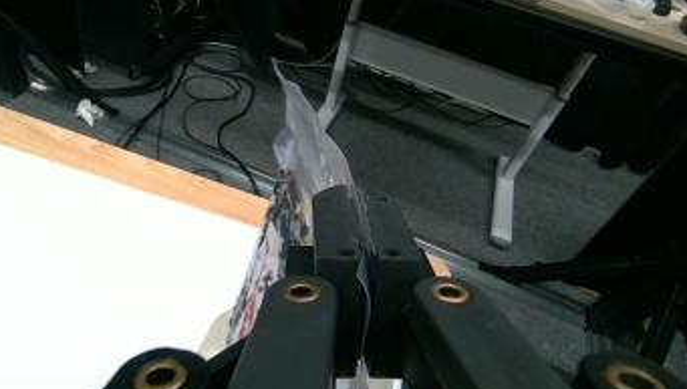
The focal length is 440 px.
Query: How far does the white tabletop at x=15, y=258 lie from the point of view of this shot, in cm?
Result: roughly 38.1 centimetres
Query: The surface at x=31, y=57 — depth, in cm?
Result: roughly 140.7 centimetres
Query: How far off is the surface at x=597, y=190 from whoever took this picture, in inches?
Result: roughly 71.0 inches
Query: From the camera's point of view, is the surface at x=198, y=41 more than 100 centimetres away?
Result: yep
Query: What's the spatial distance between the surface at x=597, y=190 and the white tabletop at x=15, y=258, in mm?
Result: roughly 1933 millimetres
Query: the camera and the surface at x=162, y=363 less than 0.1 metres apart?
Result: yep
